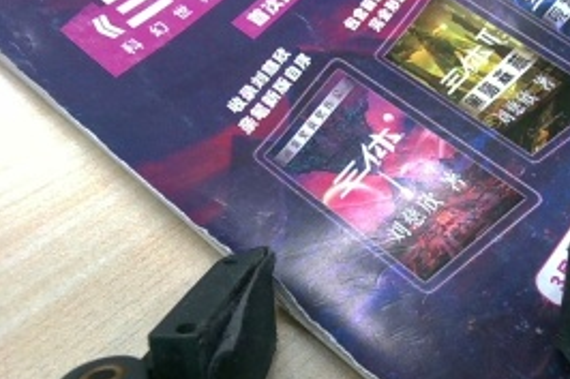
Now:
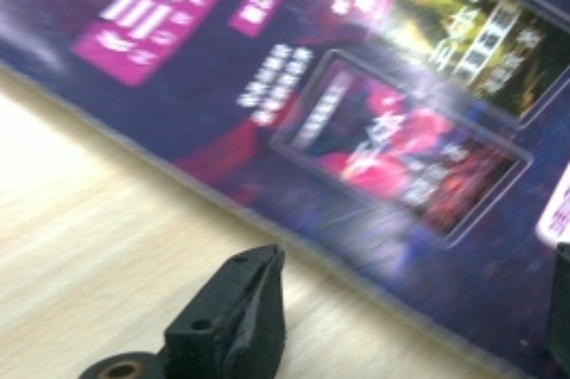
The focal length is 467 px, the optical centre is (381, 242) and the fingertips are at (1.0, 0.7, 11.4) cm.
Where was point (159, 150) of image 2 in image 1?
[127, 150]
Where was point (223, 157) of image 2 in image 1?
[196, 165]
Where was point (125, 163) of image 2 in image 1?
[106, 168]
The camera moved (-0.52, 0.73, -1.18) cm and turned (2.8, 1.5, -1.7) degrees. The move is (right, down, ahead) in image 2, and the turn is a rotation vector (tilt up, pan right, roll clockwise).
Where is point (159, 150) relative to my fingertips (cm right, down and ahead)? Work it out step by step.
Same point in image 1: (127, 150)
Lens distortion: small
Without the rotation = (127, 150) rotated by (-2.8, -1.5, 1.7) degrees = (116, 165)
Parallax in x = 116 − 159 = -43 px
Pixels from centre = 116 − 381 = -265 px
Depth = (focal length × move right − pixels from centre × move ahead) / parallax = (467 × (-0.52) − (-265) × (-1.18)) / (-43) = (-242.84 − 312.7) / (-43) = -555.54 / (-43) = 12.9 cm
Right of the camera = (x − centre x) × depth / focal length = (159 − 381) × 12.9 / 467 = -6.1 cm
Down from the camera = (y − centre y) × depth / focal length = (150 − 242) × 12.9 / 467 = -2.5 cm
From the fingertips = (right, down, depth) − fingertips = (-6.1, -2.5, 12.9) − (1.0, 0.7, 11.4) = (-7.1, -3.2, 1.5) cm
Between the fingers? no
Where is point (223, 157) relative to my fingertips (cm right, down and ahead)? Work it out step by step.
Same point in image 1: (196, 165)
Lens distortion: small
Without the rotation = (196, 165) rotated by (-2.8, -1.5, 1.7) degrees = (185, 182)
Parallax in x = 185 − 223 = -38 px
Pixels from centre = 185 − 381 = -196 px
Depth = (focal length × move right − pixels from centre × move ahead) / parallax = (467 × (-0.52) − (-196) × (-1.18)) / (-38) = (-242.84 − 231.28) / (-38) = -474.12 / (-38) = 12.5 cm
Right of the camera = (x − centre x) × depth / focal length = (223 − 381) × 12.5 / 467 = -4.2 cm
Down from the camera = (y − centre y) × depth / focal length = (157 − 242) × 12.5 / 467 = -2.3 cm
From the fingertips = (right, down, depth) − fingertips = (-4.2, -2.3, 12.5) − (1.0, 0.7, 11.4) = (-5.2, -3.0, 1.1) cm
Between the fingers? no
